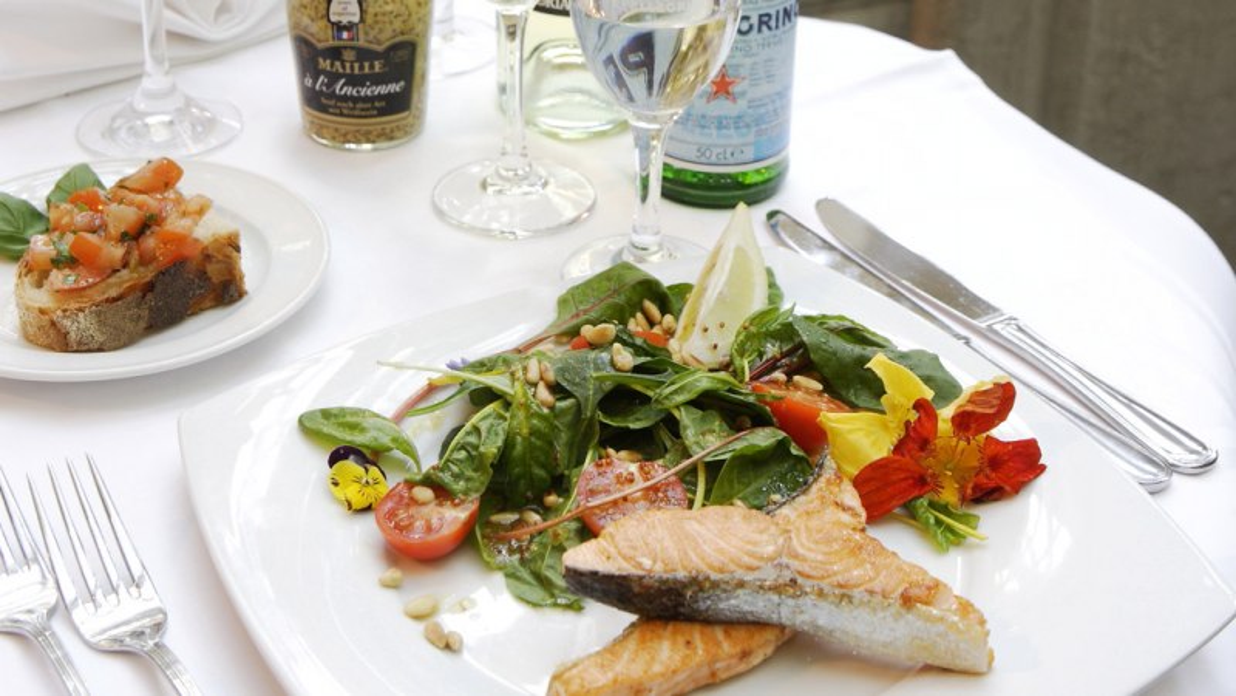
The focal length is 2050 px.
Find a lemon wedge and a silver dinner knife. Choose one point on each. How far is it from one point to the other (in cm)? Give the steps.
Lemon wedge: pixel (723, 294), depth ≈ 73.6 cm
Silver dinner knife: pixel (1011, 337), depth ≈ 78.2 cm
Offset across the image ≈ 11.3 cm
Depth offset = 78.2 − 73.6 = 4.6 cm
Distance = √(offset across the image² + depth offset²) = √(11.3² + 4.6²) = 12.2 cm
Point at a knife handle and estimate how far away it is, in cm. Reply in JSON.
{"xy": [1113, 402], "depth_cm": 74.2}
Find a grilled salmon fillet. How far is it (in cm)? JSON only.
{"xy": [782, 576], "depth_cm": 60.5}
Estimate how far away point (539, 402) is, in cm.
69.3
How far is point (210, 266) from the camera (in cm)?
79.4
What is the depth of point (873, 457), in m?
0.678
